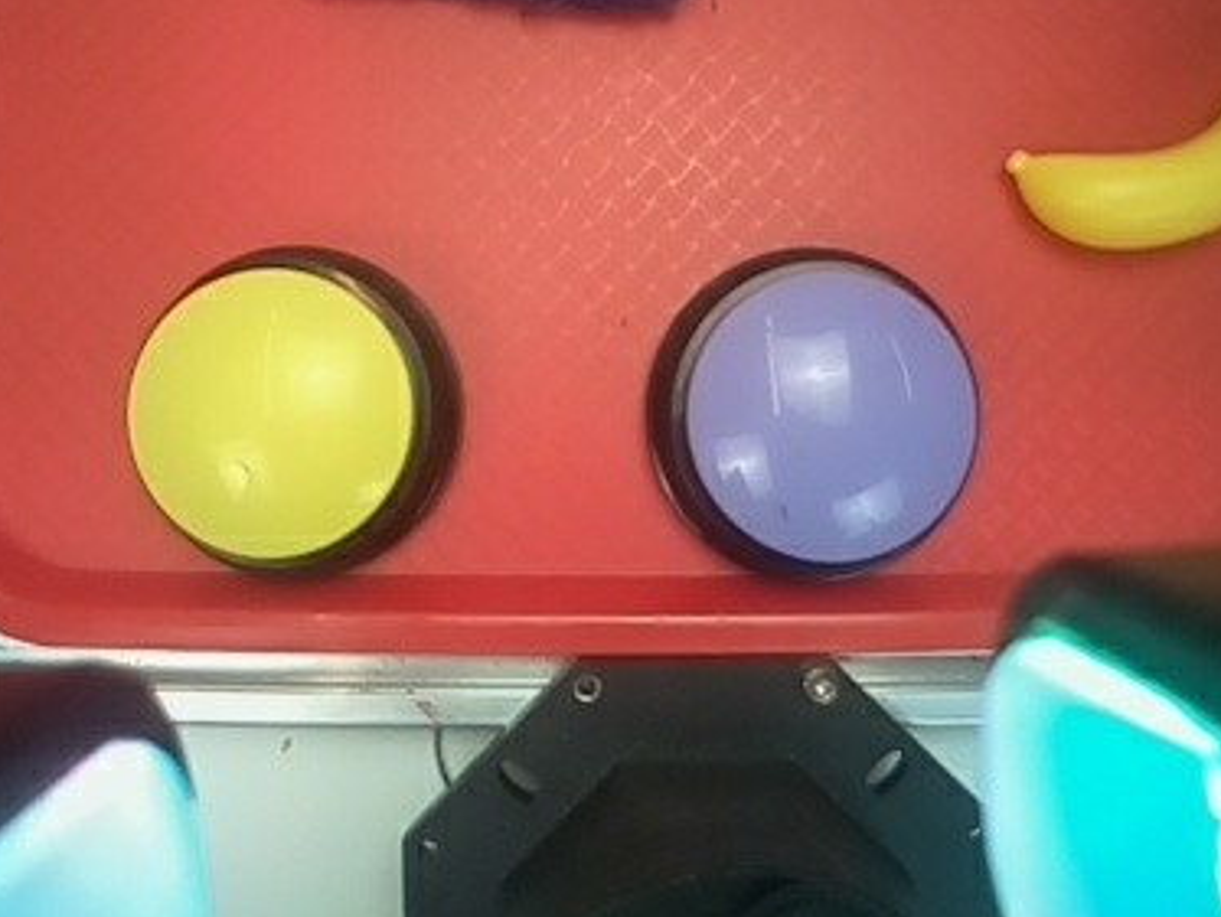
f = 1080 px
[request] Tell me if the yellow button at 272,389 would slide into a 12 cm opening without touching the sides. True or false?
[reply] true
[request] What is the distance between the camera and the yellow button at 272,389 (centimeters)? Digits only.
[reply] 24.9
